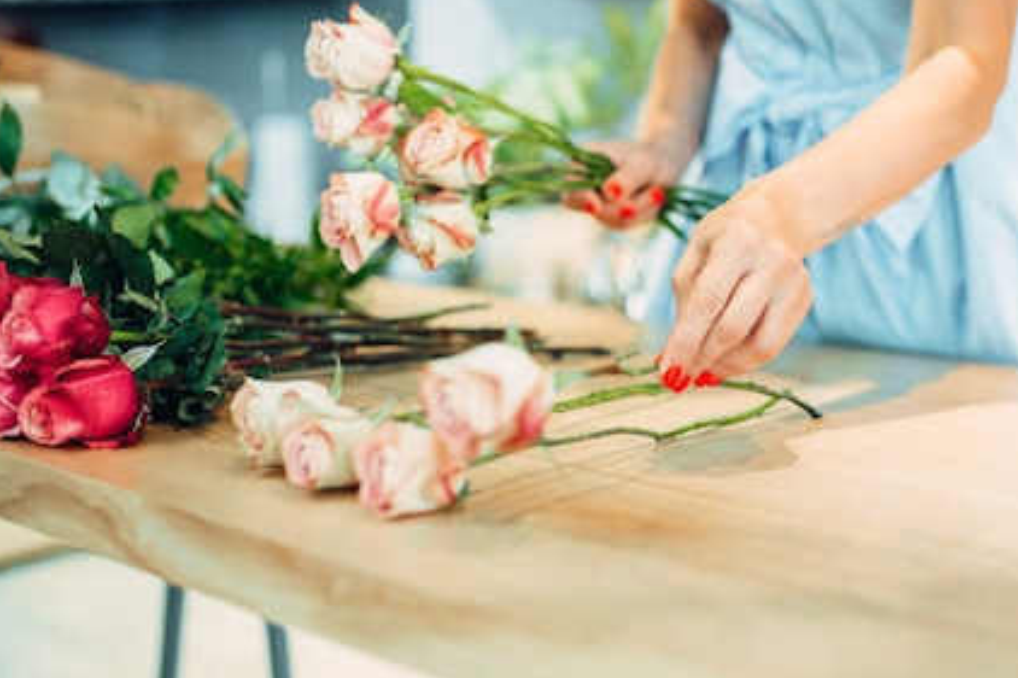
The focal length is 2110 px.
The pink rose at column 486, row 399 less wide than 6 inches? Yes or no?
Answer: Yes
I'd like the distance from the camera to the pink rose at column 486, row 399. Report lengths in inches. Leave out the unit.
Answer: 37.3
